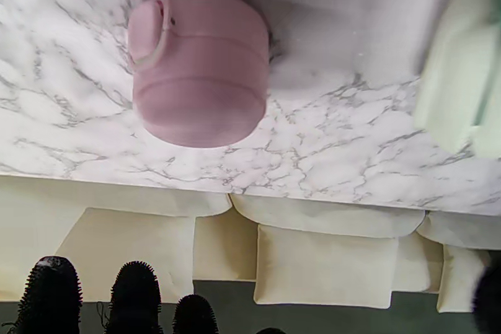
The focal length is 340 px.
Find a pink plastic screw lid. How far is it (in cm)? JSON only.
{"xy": [199, 38], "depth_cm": 13.4}
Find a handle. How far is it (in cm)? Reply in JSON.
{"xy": [144, 62], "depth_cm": 14.0}
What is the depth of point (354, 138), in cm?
28.1
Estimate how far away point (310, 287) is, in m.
0.654
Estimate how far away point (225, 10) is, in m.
0.138
